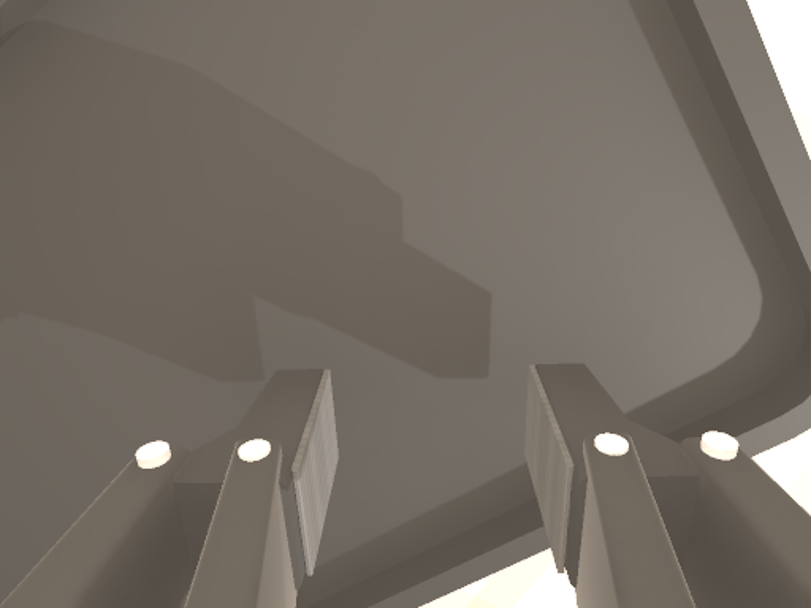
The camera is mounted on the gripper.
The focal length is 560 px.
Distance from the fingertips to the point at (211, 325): 2 inches.
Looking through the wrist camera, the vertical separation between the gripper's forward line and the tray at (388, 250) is 1 inch up.
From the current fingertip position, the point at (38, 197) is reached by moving 3 inches to the left, 2 inches up and 1 inch forward.
